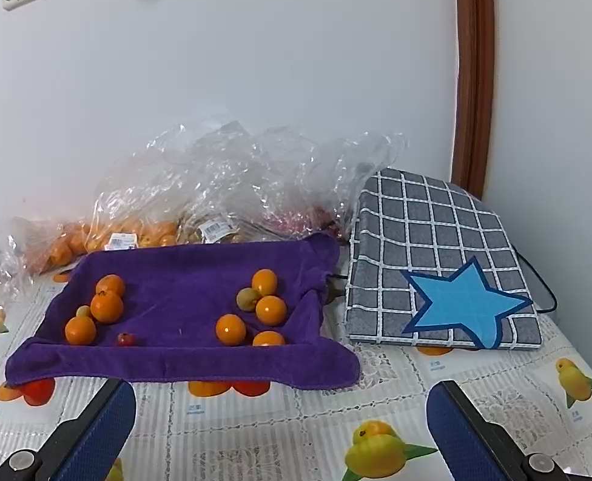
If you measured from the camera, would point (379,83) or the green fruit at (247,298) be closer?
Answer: In this photo, of point (379,83) and the green fruit at (247,298), the one closer to the camera is the green fruit at (247,298).
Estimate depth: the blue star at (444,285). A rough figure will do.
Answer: The depth of the blue star at (444,285) is 44 cm.
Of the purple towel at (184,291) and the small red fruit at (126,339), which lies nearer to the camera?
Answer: When the purple towel at (184,291) and the small red fruit at (126,339) are compared by distance to the camera, the closer is the small red fruit.
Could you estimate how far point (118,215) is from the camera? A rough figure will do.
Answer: The distance between the lens and point (118,215) is 58 cm.
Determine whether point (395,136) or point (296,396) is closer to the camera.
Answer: Checking point (395,136) against point (296,396), the one with less depth is point (296,396).
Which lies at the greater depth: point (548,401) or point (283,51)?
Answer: In terms of distance to the camera, between point (548,401) and point (283,51) the larger belongs to point (283,51).
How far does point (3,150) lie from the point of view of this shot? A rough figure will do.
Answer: The camera sees point (3,150) at a depth of 54 cm.
